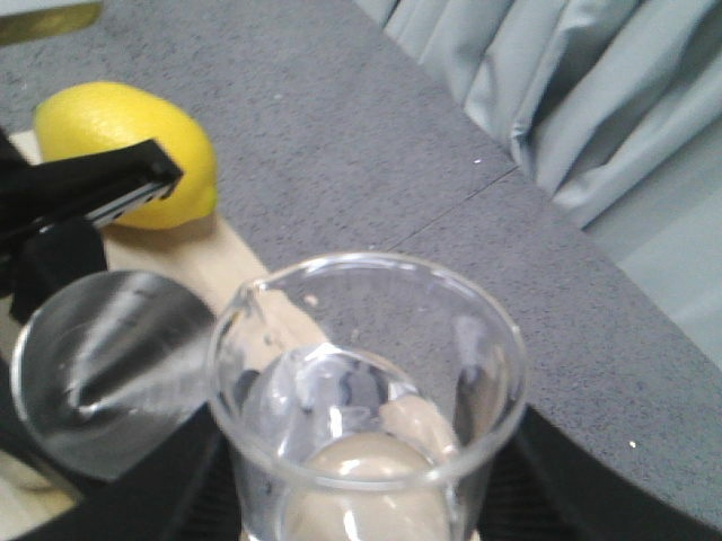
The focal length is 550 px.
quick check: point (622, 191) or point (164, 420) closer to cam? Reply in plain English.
Of point (622, 191) and point (164, 420), the lower depth value goes to point (164, 420).
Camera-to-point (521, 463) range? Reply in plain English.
Point (521, 463) lies at roughly 3.3 inches from the camera.
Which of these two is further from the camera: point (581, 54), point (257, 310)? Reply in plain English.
When point (581, 54) and point (257, 310) are compared by camera distance, the farther is point (581, 54).
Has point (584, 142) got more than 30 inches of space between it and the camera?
nope
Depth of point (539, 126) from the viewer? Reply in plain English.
Relative to the camera, point (539, 126) sits at a depth of 20.8 inches.
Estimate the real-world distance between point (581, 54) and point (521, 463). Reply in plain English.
A straight line from point (581, 54) to point (521, 463) would be 18.0 inches long.
